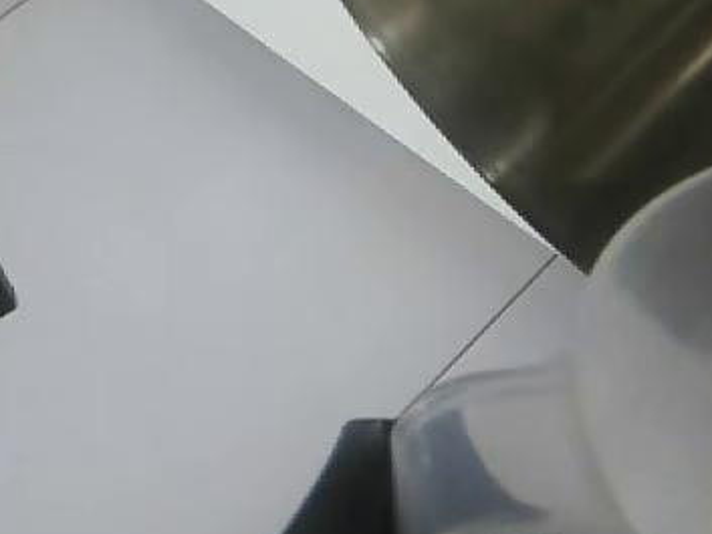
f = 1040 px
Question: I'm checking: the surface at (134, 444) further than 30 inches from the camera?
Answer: No

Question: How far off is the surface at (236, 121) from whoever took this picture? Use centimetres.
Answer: 64.1 centimetres

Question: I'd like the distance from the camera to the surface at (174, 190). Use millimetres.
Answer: 624 millimetres

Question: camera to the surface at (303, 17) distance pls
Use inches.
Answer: 17.7 inches

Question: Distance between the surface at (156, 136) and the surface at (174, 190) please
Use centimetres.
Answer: 4.6 centimetres

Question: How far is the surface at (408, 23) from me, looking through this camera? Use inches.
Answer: 7.8 inches

